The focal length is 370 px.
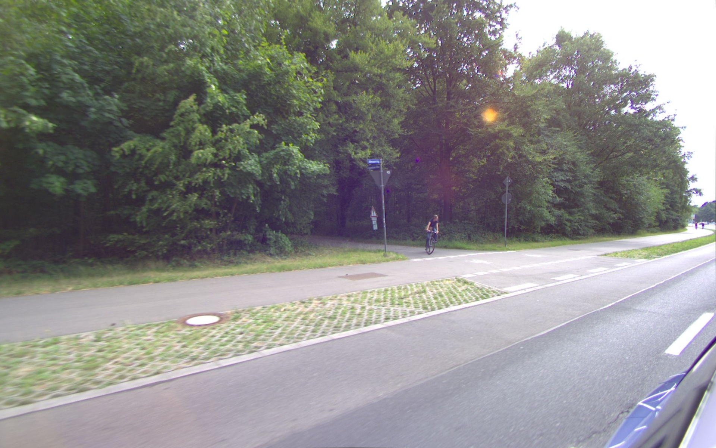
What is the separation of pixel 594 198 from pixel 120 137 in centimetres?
3684

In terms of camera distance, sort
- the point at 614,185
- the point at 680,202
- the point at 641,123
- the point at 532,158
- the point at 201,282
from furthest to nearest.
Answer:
the point at 680,202 > the point at 614,185 > the point at 641,123 > the point at 532,158 > the point at 201,282

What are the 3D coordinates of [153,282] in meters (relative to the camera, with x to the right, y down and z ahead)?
(-4.36, 1.33, 8.09)

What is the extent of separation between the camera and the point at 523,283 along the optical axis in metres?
9.09

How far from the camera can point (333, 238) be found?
26.1 metres

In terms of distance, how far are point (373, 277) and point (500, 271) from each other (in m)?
3.97

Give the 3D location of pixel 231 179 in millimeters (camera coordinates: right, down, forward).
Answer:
(-3407, -1097, 10377)

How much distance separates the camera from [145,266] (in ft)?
31.4

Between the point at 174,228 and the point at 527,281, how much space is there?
32.7 ft

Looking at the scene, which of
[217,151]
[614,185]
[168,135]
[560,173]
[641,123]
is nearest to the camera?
[168,135]

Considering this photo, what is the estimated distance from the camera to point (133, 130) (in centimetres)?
1032

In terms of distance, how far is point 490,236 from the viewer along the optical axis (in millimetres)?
22214

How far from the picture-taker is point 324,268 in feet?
34.7

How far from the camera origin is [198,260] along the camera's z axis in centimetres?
1054

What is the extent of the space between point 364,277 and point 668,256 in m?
15.7

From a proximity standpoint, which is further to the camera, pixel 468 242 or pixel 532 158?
pixel 532 158

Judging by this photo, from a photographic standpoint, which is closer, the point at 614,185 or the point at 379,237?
the point at 379,237

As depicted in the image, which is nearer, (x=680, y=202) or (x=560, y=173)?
(x=560, y=173)

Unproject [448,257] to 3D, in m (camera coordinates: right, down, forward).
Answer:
(3.60, 1.37, 14.08)

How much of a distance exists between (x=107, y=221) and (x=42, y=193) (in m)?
3.83

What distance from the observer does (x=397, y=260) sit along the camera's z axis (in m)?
12.8

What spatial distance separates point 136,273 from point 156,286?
1.62 meters

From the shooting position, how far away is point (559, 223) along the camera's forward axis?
2725 cm
